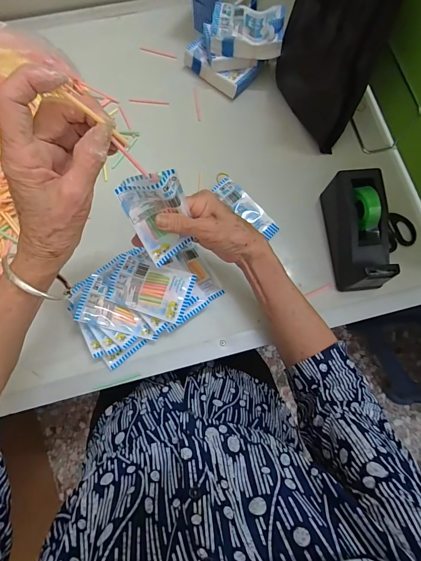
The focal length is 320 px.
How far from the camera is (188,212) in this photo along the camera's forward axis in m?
0.336

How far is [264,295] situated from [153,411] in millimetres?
218

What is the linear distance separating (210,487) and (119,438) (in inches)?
6.81

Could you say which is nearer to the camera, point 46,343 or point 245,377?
point 46,343

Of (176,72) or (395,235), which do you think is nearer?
(395,235)

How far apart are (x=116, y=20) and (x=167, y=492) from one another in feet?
2.325

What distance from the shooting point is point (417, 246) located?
1.459 ft

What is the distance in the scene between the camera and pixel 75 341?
41.8 cm

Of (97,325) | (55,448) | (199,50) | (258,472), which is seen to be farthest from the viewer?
(55,448)

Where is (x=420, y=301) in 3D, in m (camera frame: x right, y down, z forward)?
(0.290, 0.029, 0.433)

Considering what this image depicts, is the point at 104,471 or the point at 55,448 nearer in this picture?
the point at 104,471

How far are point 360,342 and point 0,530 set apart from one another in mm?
1039

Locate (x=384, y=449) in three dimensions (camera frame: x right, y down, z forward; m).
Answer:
(0.156, 0.151, 0.282)

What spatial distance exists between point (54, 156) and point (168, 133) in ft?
1.030

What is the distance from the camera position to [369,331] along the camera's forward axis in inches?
40.95

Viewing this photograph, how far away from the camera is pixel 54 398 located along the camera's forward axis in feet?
1.331

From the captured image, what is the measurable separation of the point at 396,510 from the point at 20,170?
363mm

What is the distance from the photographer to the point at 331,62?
1.247ft

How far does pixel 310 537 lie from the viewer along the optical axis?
228 mm

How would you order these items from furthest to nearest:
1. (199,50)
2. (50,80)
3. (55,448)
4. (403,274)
(55,448) > (199,50) > (403,274) > (50,80)

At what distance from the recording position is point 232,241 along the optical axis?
0.336m

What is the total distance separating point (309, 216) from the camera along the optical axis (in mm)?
471

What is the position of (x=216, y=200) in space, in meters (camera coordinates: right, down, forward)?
(0.006, -0.086, 0.336)
